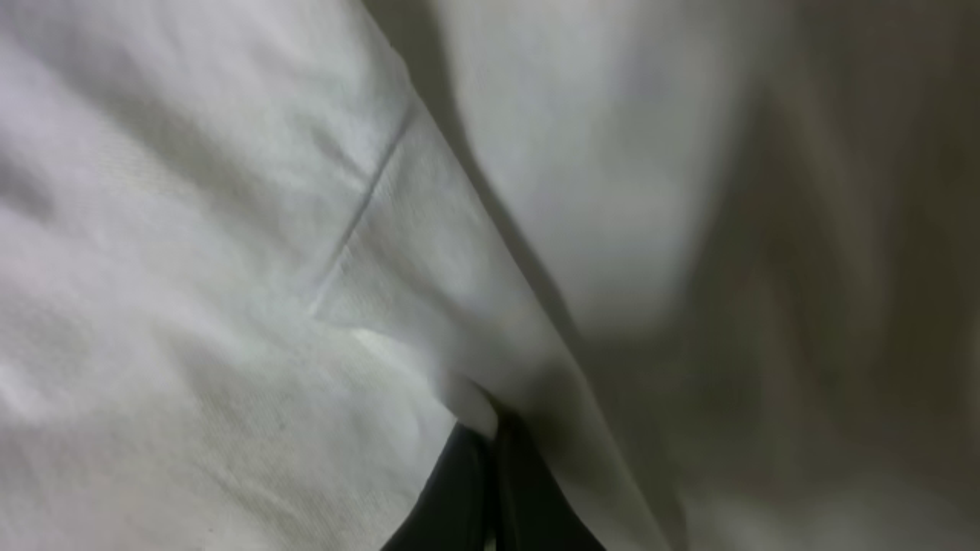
Along its own axes, the gripper should go toward the white T-shirt seen at (201, 276) by 5.0cm left and 3.4cm up.
Counting only the direction the gripper points, the white T-shirt seen at (201, 276) is ahead of the jaw tips by 0.7cm.
